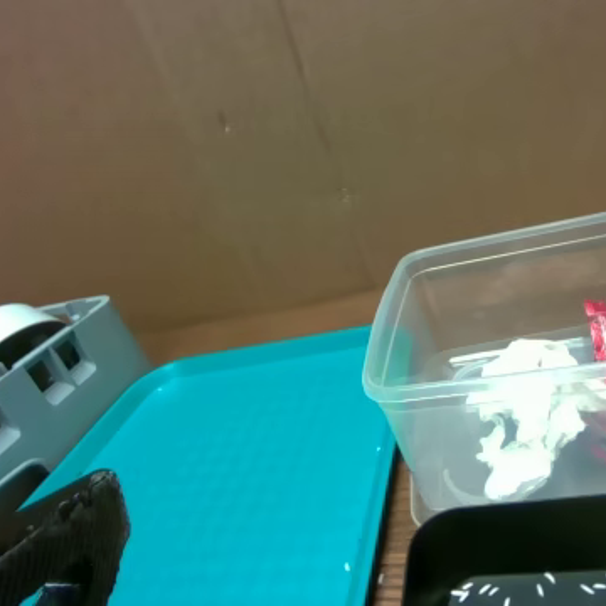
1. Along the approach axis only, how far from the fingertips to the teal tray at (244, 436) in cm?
29.3 cm.
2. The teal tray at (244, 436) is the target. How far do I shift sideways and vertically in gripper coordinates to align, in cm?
Left: 11.8 cm and down: 22.0 cm.
